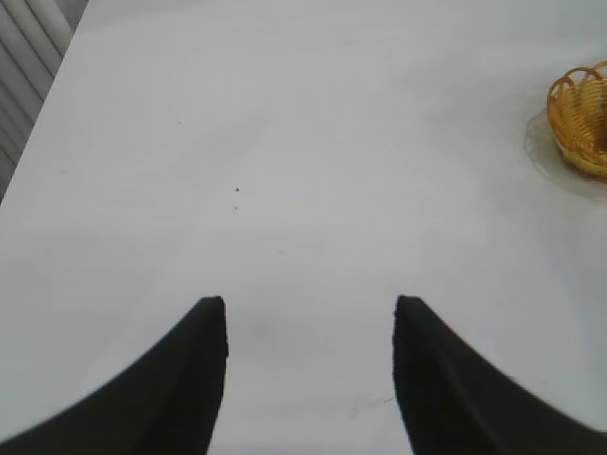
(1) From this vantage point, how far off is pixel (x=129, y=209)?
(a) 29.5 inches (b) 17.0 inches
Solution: b
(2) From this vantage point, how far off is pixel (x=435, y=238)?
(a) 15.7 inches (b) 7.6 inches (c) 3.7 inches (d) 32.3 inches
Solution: a
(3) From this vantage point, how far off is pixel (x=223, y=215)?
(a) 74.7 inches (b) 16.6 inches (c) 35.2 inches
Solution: b
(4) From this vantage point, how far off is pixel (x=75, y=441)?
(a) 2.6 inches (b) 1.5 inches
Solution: a
